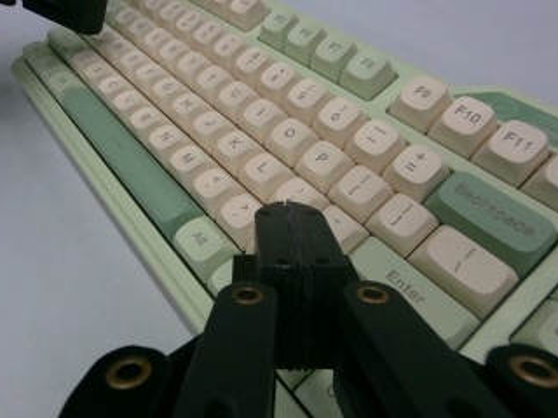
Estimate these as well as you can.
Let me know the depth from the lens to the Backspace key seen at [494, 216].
4.9 in.
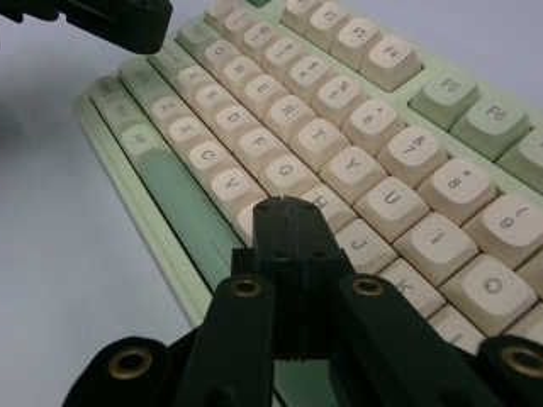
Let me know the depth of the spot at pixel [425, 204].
4.8 in.
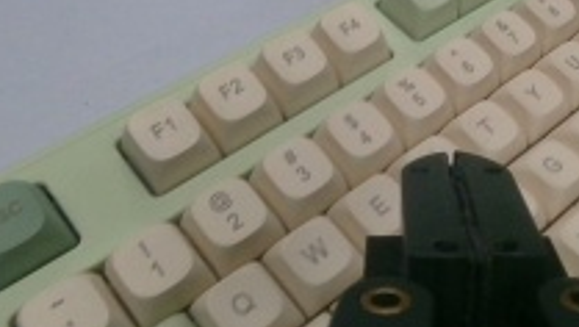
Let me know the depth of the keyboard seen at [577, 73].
6.4 in.
